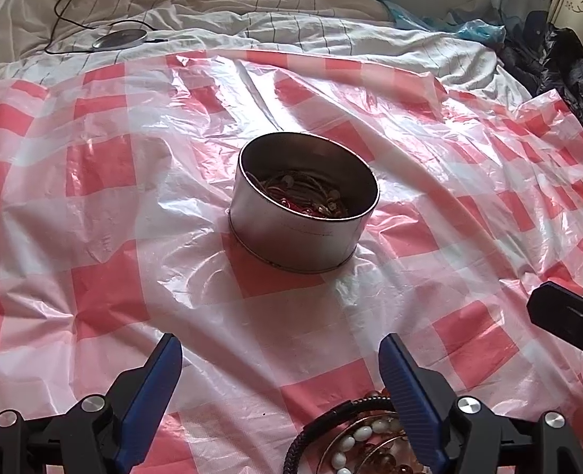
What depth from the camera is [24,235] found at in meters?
0.169

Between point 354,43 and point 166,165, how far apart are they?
0.574 metres

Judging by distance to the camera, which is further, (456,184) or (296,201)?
(456,184)

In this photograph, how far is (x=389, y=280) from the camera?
22.4 centimetres

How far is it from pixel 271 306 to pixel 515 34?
138.6 cm

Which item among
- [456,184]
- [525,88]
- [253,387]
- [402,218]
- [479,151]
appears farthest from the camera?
[525,88]

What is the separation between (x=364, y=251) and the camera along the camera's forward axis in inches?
9.48

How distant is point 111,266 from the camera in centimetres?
18.3

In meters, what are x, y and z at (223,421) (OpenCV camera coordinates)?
(-0.033, 0.092, 0.142)

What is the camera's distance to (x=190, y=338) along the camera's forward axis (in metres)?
0.167

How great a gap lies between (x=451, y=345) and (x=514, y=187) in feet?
0.924

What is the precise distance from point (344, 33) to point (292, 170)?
552mm

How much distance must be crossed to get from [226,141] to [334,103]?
136 millimetres

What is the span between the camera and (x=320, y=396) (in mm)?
163

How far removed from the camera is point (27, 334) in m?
0.143

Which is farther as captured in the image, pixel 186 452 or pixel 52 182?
pixel 52 182

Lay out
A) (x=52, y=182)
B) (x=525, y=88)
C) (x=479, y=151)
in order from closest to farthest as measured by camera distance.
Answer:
(x=52, y=182) < (x=479, y=151) < (x=525, y=88)

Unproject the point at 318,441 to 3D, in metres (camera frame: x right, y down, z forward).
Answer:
(0.015, 0.105, 0.144)

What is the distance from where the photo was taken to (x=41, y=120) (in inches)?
10.05

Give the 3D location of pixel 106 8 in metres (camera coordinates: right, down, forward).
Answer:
(-0.393, -0.509, 0.500)

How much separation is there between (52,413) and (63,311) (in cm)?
7.6

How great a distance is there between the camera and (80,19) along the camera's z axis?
1.530 ft

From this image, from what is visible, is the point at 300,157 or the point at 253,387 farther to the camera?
the point at 300,157
